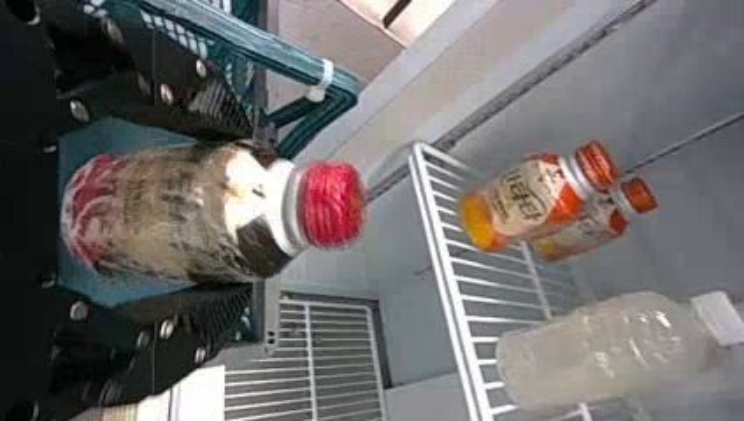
- If a lid made to fit the red cap at (334, 206) were put over the bottle at (529, 202), would it be too small?
= yes
- Which would take less wrapping paper to cover completely, the bottle at (529, 202) or the red cap at (334, 206)?
= the red cap
- Which way would a fan aimed from the bottle at (529, 202) at the red cap at (334, 206) push the air, right or left as seen by the camera?
= left
- Filling the blank in 'the red cap at (334, 206) is to the ___ of the bottle at (529, 202)', which word makes it true, right or left?
= left
